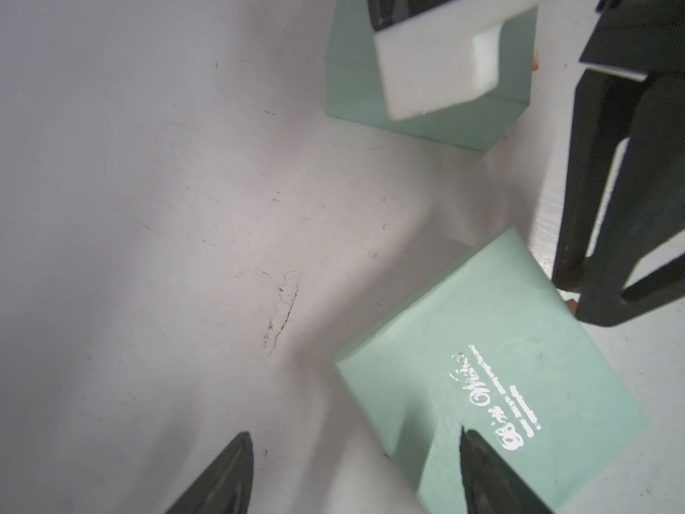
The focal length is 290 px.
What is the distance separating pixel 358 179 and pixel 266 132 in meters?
0.057

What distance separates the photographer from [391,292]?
0.150 meters

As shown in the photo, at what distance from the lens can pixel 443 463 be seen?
0.350 ft

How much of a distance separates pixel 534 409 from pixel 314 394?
92 millimetres

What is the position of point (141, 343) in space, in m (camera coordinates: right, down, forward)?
(-0.100, 0.040, 0.137)

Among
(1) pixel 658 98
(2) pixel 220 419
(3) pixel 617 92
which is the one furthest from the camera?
(2) pixel 220 419

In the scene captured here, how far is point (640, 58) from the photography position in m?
0.081

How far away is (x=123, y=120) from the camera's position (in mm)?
156

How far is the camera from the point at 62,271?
0.462 ft

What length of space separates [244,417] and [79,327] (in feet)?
0.304

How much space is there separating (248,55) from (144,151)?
0.254ft

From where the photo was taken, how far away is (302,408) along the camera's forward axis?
0.450 feet

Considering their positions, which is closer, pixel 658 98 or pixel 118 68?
pixel 658 98

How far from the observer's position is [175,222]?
0.149m

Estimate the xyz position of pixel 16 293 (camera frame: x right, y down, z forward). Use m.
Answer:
(-0.163, 0.017, 0.138)

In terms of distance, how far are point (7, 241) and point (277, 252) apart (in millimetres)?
138

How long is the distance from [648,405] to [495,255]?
0.406 ft

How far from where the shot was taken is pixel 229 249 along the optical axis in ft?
0.486

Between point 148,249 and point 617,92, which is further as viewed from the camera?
point 148,249

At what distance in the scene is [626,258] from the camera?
10.0 centimetres

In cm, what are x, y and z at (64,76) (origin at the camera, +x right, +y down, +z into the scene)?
(-15.5, -9.4, 15.8)

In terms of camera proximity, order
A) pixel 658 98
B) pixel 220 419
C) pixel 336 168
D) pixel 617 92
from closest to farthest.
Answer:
pixel 658 98 < pixel 617 92 < pixel 220 419 < pixel 336 168

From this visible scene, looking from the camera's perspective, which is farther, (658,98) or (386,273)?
(386,273)
